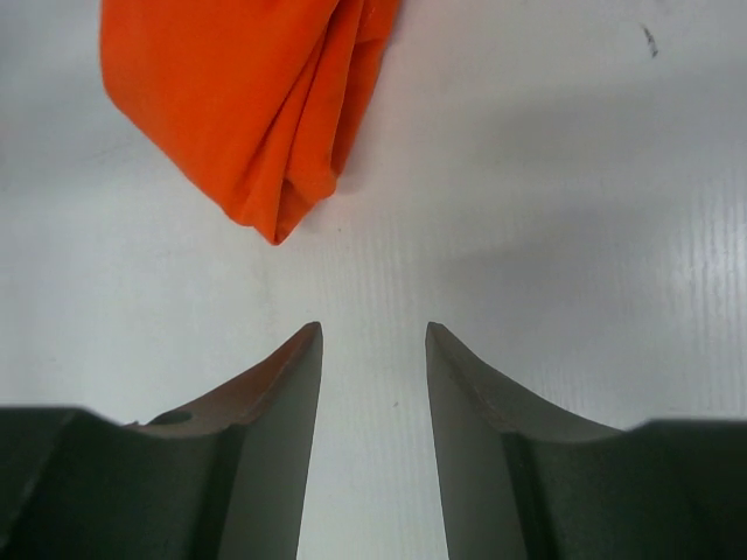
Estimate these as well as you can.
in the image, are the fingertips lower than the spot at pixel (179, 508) No.
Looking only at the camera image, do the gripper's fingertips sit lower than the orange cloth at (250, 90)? Yes.
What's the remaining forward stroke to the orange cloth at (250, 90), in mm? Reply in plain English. The approach depth from the fingertips to the orange cloth at (250, 90) is about 134 millimeters.
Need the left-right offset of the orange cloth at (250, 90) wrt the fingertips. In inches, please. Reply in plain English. For the fingers to line up with the orange cloth at (250, 90), the hand should shift 2.4 inches to the left.
